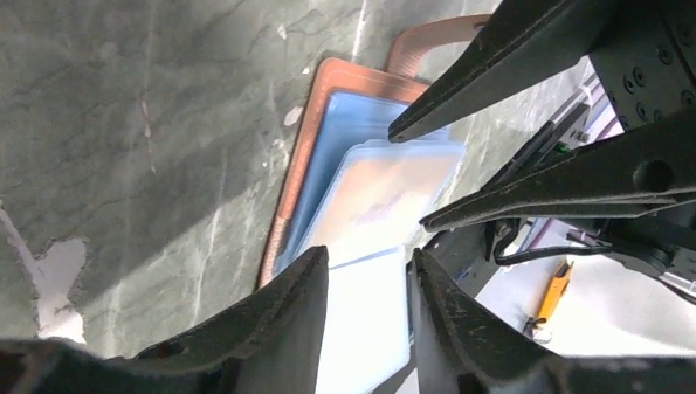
Along the camera's viewing axis, the point at (77,301) is 13.5 centimetres out.
From the look of it, the point at (377,172) is 19.5 centimetres from the camera.
From where the picture was taken, the point at (391,8) is about 18.8 centimetres away.
Comparing the point at (562,334) and the point at (238,367), the smaller distance from the camera belongs to the point at (238,367).
From the look of it, the point at (400,233) is 25.9 centimetres from the camera.
In this image, the depth of the point at (649,223) is roughly 36.5 centimetres.
Measured in 3D, the distance from the point at (77,301) to the point at (400,233) is 15.8 centimetres.
